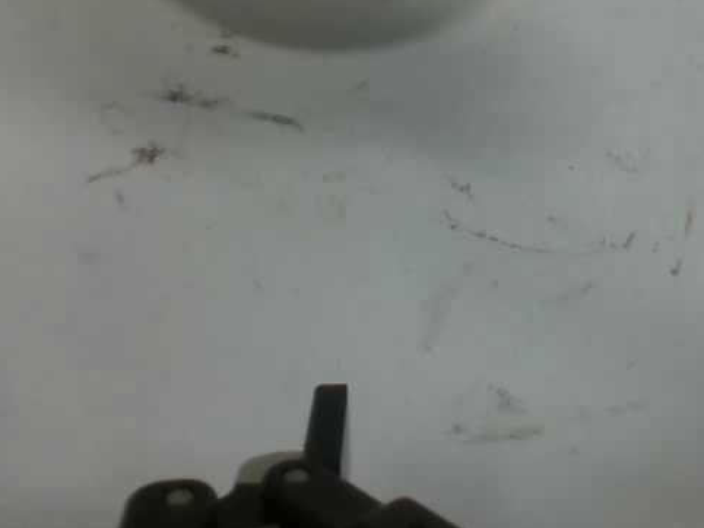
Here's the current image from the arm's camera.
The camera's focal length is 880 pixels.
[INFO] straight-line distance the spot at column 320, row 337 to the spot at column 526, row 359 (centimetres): 7
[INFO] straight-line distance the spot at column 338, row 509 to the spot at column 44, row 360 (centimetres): 21
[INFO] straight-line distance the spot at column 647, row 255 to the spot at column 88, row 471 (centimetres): 21
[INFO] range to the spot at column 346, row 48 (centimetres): 29
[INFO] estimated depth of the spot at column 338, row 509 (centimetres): 12
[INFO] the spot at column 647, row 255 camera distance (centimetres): 30
